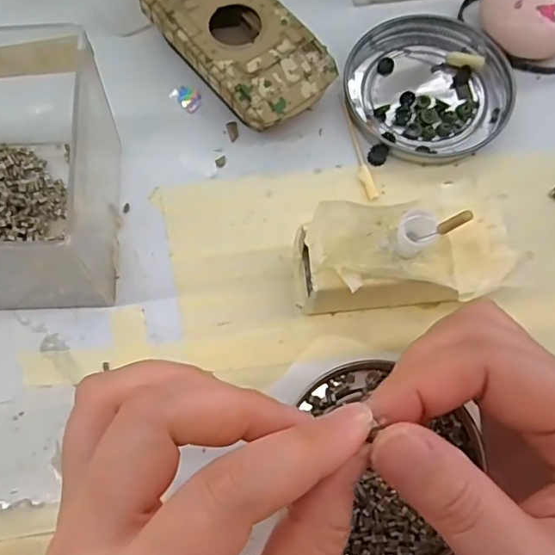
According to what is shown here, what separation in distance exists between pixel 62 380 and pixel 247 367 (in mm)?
80

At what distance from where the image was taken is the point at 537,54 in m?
0.28

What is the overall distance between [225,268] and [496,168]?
0.14 m

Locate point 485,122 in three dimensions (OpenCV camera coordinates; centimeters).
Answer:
(10.0, -7.4, 28.4)

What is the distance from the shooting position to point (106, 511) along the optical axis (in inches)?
5.15

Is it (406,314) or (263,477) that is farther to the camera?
(406,314)

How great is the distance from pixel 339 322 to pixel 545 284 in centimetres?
9.3

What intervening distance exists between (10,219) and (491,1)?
25.2 cm

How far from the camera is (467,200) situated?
23.4 cm

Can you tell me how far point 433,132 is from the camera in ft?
0.92

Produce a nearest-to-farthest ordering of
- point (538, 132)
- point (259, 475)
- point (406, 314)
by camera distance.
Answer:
point (259, 475) < point (406, 314) < point (538, 132)

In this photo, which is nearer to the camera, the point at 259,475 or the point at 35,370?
the point at 259,475

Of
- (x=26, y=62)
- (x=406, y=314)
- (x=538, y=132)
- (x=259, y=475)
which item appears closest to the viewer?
(x=259, y=475)

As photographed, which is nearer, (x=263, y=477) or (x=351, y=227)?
(x=263, y=477)

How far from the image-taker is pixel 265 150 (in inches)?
10.81

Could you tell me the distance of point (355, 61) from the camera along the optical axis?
297 millimetres

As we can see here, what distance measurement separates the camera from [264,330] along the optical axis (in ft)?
0.80

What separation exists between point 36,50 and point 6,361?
12.8 cm

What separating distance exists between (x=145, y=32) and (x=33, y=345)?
0.566ft

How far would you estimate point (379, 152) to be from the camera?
270mm

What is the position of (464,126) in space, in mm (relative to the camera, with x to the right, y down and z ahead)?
(89, -72, 282)

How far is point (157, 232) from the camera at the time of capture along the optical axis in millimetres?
256

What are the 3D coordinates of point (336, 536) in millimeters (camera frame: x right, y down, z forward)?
(15, 69, 145)
